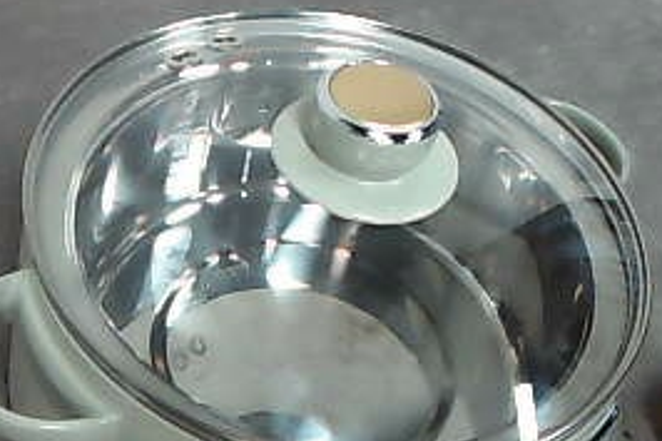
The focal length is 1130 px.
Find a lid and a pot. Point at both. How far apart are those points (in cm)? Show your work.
Lid: at (339, 252), depth ≈ 54.9 cm
Pot: at (324, 305), depth ≈ 54.6 cm
Gap across the image ≈ 2.6 cm
Depth gap = 54.9 - 54.6 = 0.3 cm
Distance = √(gap across the image² + depth gap²) = √(2.6² + 0.3²) = 2.6 cm
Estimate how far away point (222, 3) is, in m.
0.747
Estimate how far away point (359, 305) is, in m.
0.545
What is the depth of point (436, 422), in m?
0.496
